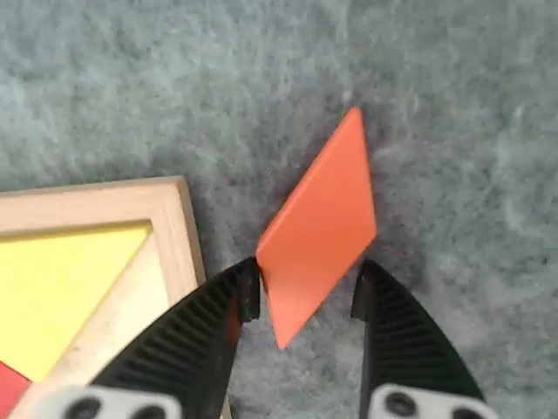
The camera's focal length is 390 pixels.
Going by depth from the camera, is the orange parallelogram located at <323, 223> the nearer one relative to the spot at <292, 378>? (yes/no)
yes

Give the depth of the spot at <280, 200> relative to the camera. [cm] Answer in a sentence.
From the lens, the spot at <280, 200> is about 11.4 cm away.

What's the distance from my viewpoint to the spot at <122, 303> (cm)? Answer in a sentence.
The depth of the spot at <122, 303> is 12.5 cm.

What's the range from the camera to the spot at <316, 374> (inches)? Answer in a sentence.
Seen from the camera, the spot at <316, 374> lies at a depth of 5.2 in.

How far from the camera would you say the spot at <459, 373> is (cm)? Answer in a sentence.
The range from the camera to the spot at <459, 373> is 8.3 cm.

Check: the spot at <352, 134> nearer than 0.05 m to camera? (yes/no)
no

